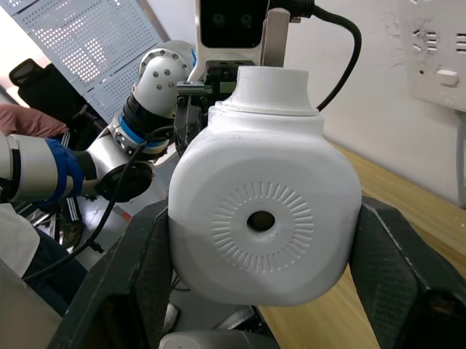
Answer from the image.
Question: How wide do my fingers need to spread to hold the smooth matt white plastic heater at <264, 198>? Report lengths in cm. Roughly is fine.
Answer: 5 centimetres

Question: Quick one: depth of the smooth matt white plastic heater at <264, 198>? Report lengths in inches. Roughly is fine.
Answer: 3 inches

